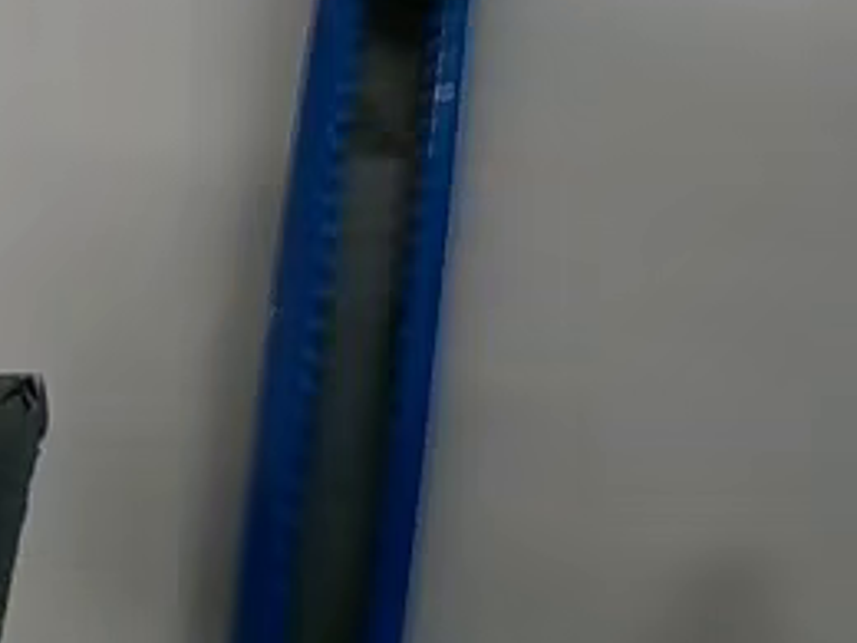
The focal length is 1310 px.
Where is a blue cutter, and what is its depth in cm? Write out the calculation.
Pixel: (364, 235)
Endpoints: (284, 229), (444, 247)
Size in pixels = √((444 - 284)² + (247 - 229)²) = 161 px
Physical size ≈ 1.5 cm
Distance from the camera = focal length · physical size / size in pixels = 1310 · 1.5 / 161 = 12.2 cm
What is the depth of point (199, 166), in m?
0.121
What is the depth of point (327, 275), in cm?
11.6
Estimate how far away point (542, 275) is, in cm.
12.0
